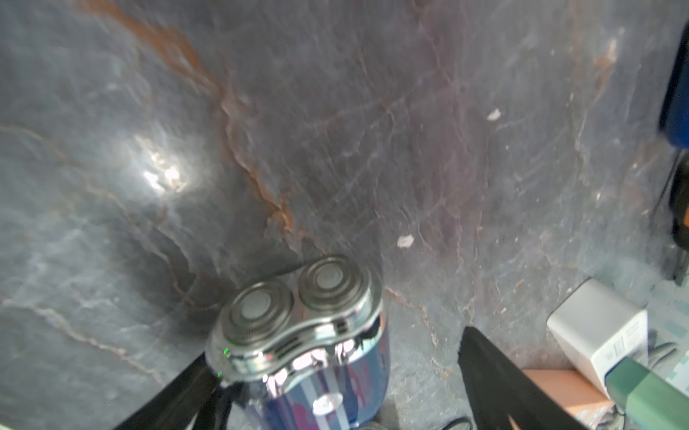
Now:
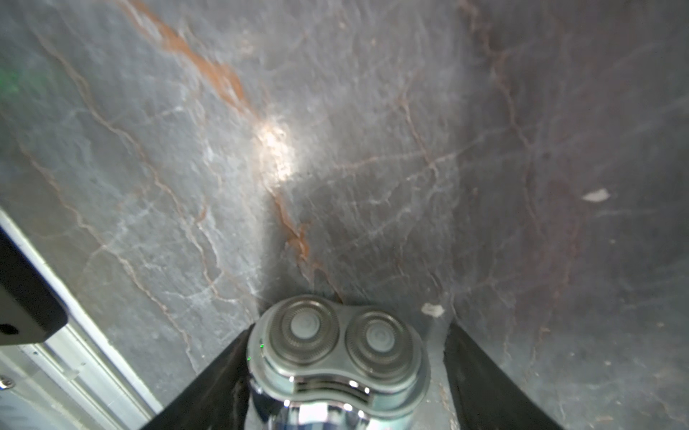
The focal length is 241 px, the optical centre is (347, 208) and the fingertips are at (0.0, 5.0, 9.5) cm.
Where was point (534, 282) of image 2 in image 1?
[468, 193]
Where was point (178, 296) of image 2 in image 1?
[141, 328]
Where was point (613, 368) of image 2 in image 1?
[519, 241]
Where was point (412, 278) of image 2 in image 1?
[387, 218]
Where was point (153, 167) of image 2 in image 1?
[81, 169]
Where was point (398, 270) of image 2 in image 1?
[375, 213]
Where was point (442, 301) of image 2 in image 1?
[411, 230]
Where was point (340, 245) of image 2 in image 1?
[322, 205]
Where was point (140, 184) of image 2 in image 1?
[62, 196]
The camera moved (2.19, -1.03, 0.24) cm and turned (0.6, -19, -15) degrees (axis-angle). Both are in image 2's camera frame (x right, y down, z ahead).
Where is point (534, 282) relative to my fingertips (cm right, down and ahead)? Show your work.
Same point in image 1: (468, 193)
Lens distortion: small
Without the rotation = (468, 193) rotated by (-0.6, 19, 15) degrees = (592, 245)
Disparity in x = 592 − 534 = 58 px
Pixels from centre = 592 − 347 = 245 px
Depth = (focal length × move right − pixels from centre × move ahead) / disparity = (241 × 2.19 − 245 × 0.24) / 58 = (527.79 − 58.8) / 58 = 468.99 / 58 = 8.1 cm
Right of the camera ≈ 6.3 cm
Down from the camera ≈ 2.3 cm
Offset = (right, down, depth) − fingertips = (6.3, 2.3, 8.1) − (0.0, 5.0, 9.5) = (6.3, -2.7, -1.4) cm
Between the fingers? no
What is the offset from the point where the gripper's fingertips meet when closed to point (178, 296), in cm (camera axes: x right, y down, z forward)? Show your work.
Same point in image 1: (141, 328)
Lens distortion: small
Without the rotation = (141, 328) rotated by (-0.6, 19, 15) degrees = (233, 270)
Disparity in x = 233 − 178 = 55 px
Pixels from centre = 233 − 347 = -114 px
Depth = (focal length × move right − pixels from centre × move ahead) / disparity = (241 × 2.19 − (-114) × 0.24) / 55 = (527.79 − (-27.36)) / 55 = 555.15 / 55 = 10.1 cm
Right of the camera ≈ -7.1 cm
Down from the camera ≈ 3.5 cm
Offset = (right, down, depth) − fingertips = (-7.1, 3.5, 10.1) − (0.0, 5.0, 9.5) = (-7.1, -1.5, 0.6) cm
Between the fingers? no
